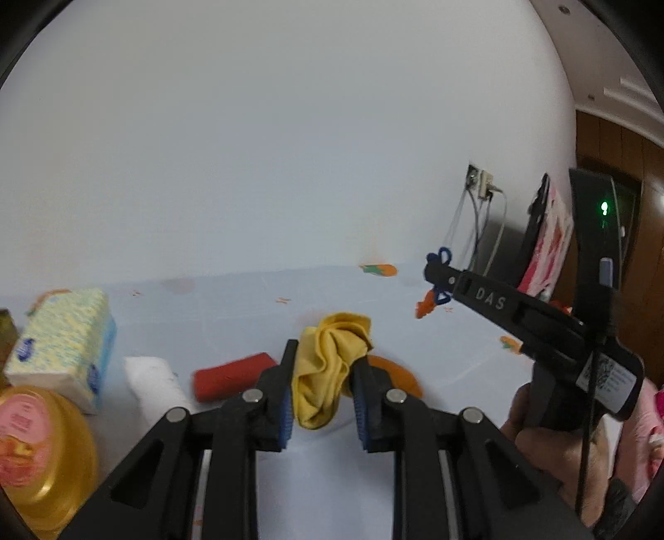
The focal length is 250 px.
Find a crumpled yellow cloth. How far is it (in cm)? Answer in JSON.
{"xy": [332, 365], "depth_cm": 9.6}
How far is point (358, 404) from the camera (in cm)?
8.3
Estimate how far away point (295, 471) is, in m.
0.138
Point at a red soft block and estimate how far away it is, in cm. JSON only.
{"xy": [233, 375], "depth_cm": 19.6}
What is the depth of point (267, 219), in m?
0.380
